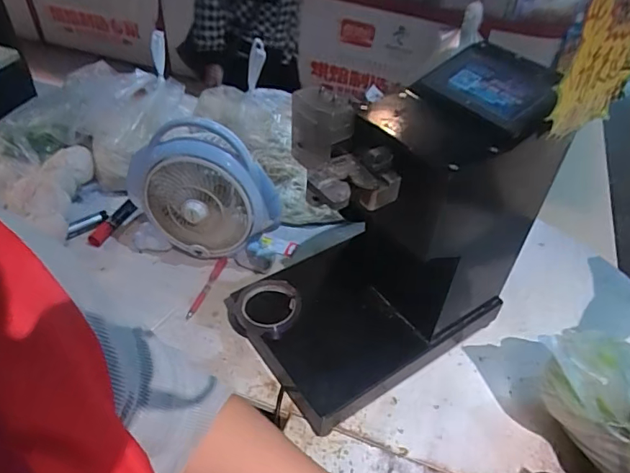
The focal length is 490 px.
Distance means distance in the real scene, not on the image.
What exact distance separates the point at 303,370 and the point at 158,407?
0.362m

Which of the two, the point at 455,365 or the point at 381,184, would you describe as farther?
the point at 455,365

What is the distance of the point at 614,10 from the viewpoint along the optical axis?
0.425m

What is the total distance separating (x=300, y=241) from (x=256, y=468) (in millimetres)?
604

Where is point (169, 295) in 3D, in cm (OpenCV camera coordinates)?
(-25.2, 10.1, 84.1)

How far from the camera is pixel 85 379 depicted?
213 millimetres

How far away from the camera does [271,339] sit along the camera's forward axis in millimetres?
703

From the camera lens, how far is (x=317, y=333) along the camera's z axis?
2.449ft

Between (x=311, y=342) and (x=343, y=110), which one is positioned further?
(x=311, y=342)

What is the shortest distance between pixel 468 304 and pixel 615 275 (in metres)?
0.333

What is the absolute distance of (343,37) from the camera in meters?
2.497

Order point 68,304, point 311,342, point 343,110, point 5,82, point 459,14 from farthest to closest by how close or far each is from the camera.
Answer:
point 459,14 > point 5,82 > point 311,342 > point 343,110 > point 68,304

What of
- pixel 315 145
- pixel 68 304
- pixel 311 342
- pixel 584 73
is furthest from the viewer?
pixel 311 342

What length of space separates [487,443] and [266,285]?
0.386 m

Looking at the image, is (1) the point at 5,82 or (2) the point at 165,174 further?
(1) the point at 5,82

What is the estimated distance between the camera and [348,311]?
77.5 cm

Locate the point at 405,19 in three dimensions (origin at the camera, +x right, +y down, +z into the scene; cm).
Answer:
(39.4, -94.1, 211.7)

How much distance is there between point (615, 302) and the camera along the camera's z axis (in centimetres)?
83.7

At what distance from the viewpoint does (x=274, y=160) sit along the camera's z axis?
95.3cm

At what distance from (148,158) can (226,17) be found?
979 mm

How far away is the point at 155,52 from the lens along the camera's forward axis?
1011mm

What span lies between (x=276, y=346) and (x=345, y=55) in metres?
2.171

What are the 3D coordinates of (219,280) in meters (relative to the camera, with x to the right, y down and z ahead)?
(-0.171, 0.079, 0.867)
